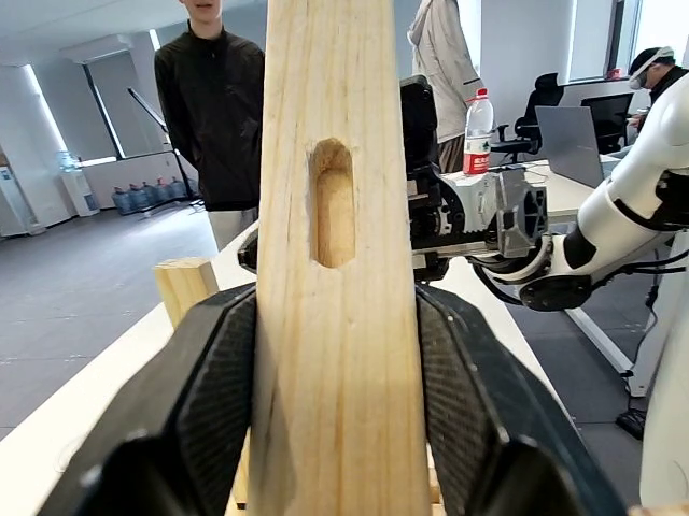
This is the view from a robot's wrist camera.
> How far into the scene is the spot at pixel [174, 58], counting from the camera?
1.086 m
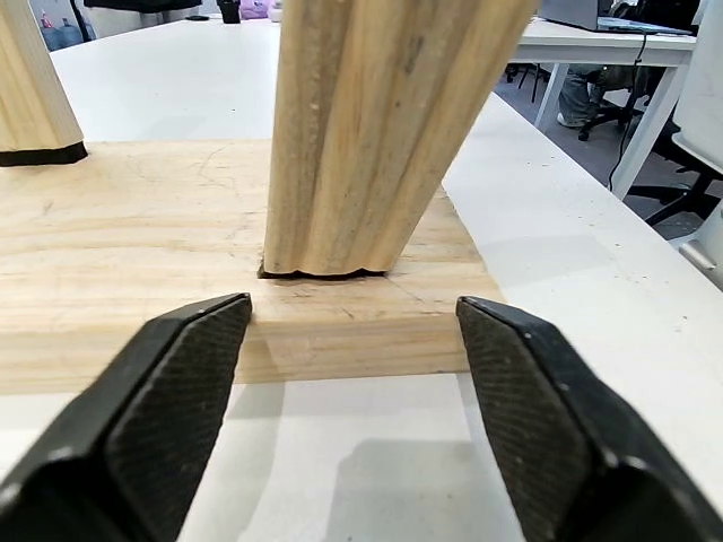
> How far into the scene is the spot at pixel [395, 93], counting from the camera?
0.072 m
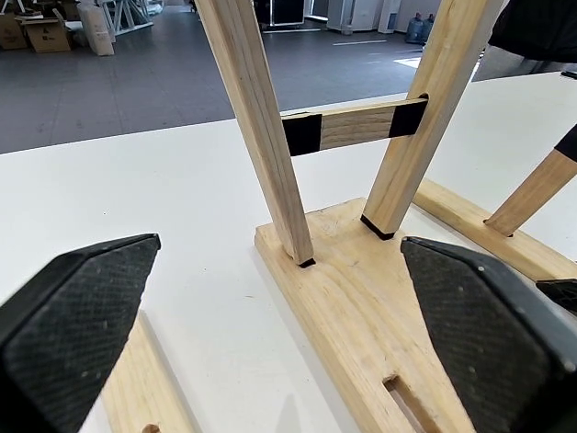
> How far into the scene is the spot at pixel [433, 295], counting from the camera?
0.077 m
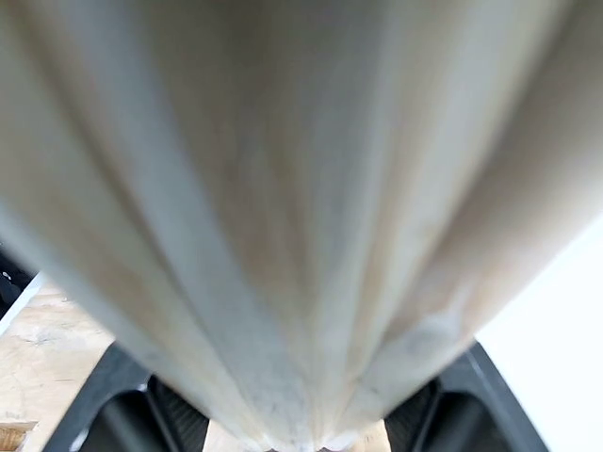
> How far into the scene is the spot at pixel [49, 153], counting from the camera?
0.063 m
